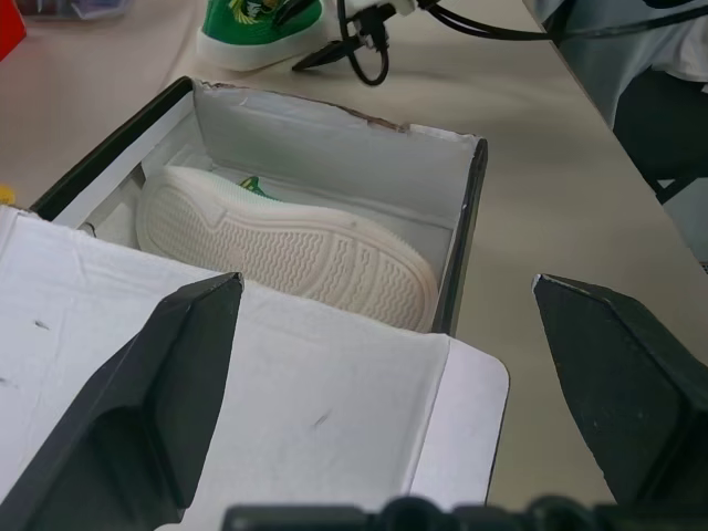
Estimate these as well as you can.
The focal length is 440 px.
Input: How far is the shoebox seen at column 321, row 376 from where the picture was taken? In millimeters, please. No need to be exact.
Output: about 144 millimeters
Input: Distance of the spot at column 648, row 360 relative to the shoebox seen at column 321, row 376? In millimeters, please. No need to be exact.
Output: about 98 millimeters
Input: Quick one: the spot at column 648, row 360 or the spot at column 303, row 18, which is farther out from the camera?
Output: the spot at column 303, row 18
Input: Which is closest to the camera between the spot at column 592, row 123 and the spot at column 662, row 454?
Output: the spot at column 662, row 454
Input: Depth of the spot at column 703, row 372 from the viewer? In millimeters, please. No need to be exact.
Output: about 64 millimeters
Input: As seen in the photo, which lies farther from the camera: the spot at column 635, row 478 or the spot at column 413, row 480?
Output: the spot at column 413, row 480
